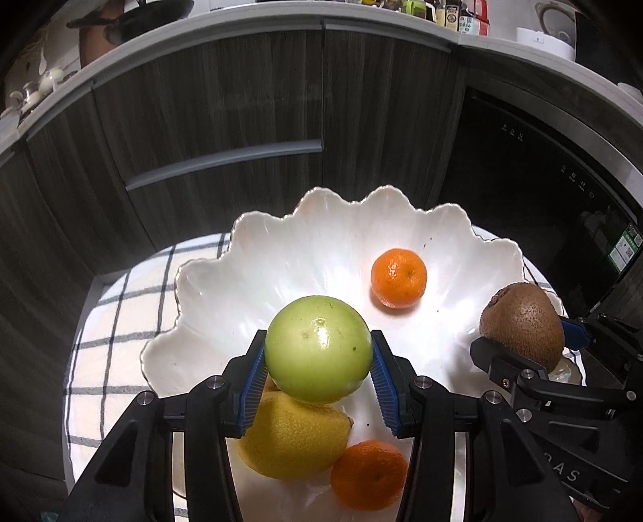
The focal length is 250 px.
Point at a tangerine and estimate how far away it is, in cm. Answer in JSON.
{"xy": [399, 278], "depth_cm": 17.6}
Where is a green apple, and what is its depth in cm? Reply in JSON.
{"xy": [318, 354], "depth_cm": 8.4}
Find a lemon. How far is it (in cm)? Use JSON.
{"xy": [295, 438], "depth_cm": 9.8}
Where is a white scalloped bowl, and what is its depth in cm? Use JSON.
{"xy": [281, 257], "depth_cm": 19.7}
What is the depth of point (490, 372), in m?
0.101
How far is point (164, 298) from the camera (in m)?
0.217
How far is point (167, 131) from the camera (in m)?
0.465
